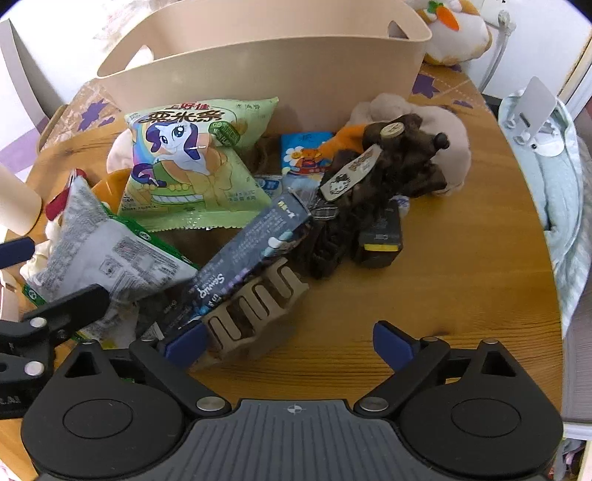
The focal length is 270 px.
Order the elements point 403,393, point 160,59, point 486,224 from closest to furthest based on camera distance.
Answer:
1. point 403,393
2. point 160,59
3. point 486,224

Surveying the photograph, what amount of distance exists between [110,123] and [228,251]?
0.323 m

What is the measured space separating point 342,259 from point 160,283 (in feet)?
0.428

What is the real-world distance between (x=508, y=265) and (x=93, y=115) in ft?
1.916

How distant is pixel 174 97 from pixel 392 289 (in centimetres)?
23.5

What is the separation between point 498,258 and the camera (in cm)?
20.5

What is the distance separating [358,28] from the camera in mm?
261

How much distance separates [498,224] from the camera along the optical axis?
0.216m

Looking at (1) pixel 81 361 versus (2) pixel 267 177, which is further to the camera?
(2) pixel 267 177

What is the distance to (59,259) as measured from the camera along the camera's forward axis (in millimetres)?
118

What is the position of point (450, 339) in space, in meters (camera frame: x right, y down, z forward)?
(0.122, 0.062, 0.186)

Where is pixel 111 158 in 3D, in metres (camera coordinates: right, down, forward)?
(-0.162, -0.091, 0.196)

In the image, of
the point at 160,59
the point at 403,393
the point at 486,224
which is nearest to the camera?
the point at 403,393

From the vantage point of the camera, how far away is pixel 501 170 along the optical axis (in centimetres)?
23.8

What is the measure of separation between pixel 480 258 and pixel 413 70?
172 mm

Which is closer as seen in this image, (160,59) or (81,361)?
(81,361)

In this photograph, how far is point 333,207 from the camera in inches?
6.83

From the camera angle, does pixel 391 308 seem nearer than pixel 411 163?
No

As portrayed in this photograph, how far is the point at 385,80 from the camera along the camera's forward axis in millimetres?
180

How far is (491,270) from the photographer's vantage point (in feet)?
0.662

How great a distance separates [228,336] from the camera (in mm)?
157

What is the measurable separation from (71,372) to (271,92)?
0.220 m

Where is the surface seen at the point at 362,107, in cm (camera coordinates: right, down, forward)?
(5.8, -13.0, 20.5)
